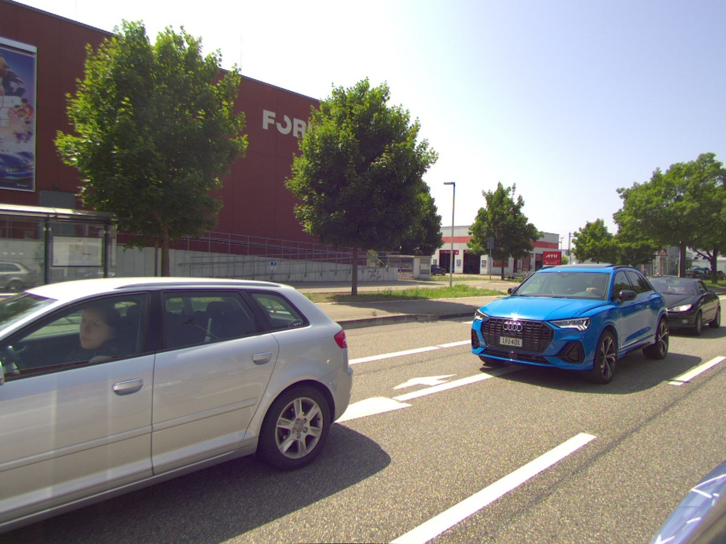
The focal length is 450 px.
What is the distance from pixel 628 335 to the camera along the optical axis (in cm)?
679

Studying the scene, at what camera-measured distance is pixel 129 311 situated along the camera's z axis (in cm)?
286

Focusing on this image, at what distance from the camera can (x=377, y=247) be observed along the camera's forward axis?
17829 millimetres

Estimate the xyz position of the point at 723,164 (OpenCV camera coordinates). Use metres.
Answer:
(28.87, -8.31, 37.28)

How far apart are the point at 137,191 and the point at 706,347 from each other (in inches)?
515

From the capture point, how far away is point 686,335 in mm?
10855

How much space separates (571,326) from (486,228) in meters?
35.3

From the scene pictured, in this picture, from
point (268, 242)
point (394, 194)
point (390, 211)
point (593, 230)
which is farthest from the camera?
point (593, 230)

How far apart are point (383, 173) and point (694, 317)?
9886mm

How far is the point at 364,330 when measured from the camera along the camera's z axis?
1104cm

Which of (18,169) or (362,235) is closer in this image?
(362,235)

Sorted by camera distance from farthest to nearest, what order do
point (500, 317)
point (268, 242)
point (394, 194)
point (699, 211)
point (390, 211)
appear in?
point (699, 211) → point (268, 242) → point (394, 194) → point (390, 211) → point (500, 317)

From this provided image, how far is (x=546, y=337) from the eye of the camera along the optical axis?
6.03 m

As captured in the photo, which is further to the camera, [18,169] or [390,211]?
[18,169]

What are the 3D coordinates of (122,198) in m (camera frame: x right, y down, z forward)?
(-6.04, -1.78, 11.06)

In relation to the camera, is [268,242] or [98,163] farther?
[268,242]

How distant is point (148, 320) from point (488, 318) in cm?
501

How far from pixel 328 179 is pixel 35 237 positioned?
1440cm

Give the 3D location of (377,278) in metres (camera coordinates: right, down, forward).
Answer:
(0.99, 0.42, 30.85)

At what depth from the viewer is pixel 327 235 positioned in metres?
16.9

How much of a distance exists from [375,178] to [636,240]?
6315 cm

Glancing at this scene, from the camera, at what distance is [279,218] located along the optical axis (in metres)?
29.1

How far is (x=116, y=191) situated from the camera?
1075 cm
